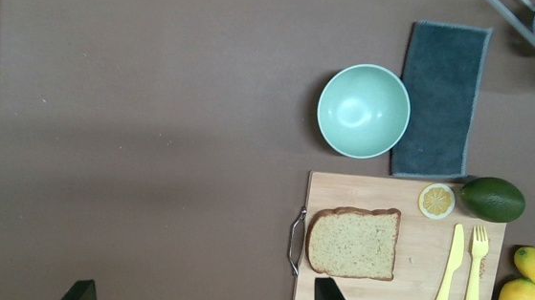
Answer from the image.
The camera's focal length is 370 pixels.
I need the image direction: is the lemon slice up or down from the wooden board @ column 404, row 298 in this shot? up
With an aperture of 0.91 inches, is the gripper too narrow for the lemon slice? yes
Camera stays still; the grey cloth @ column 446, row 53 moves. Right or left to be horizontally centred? left
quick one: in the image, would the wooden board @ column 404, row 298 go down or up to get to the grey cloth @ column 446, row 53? up
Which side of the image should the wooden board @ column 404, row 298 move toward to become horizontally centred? left
